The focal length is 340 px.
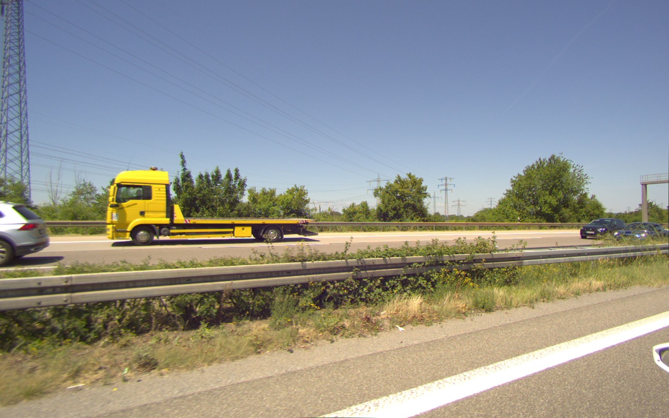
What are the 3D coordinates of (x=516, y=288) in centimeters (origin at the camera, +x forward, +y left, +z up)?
(652, -340, -142)

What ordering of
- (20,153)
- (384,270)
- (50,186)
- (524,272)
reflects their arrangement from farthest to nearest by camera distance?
1. (20,153)
2. (50,186)
3. (524,272)
4. (384,270)

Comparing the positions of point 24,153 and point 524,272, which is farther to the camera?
point 24,153

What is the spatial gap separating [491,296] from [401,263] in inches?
64.3

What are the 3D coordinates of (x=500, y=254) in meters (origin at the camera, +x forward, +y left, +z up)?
(7.19, -3.43, -0.86)

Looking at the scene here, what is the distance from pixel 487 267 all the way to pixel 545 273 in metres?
1.82

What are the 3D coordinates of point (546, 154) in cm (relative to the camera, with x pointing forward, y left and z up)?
(4629, -2826, 734)

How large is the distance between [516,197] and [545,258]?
43.3 metres

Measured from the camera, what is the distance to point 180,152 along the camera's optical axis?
85.0 ft

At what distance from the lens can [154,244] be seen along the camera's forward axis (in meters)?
14.0

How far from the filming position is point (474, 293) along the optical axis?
585 centimetres

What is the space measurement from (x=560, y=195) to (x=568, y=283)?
48.1 m

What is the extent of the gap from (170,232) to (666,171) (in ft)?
220

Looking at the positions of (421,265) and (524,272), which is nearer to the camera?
(421,265)

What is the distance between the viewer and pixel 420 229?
2768 cm

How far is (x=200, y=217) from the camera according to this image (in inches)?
596

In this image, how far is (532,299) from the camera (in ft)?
20.4

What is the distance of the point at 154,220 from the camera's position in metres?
14.4

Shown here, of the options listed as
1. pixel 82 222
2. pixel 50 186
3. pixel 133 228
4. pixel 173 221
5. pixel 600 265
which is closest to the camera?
pixel 600 265

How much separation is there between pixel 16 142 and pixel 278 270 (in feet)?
157

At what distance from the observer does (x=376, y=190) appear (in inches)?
1373

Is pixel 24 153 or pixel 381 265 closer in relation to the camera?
pixel 381 265

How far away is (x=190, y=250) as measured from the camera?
1211 cm
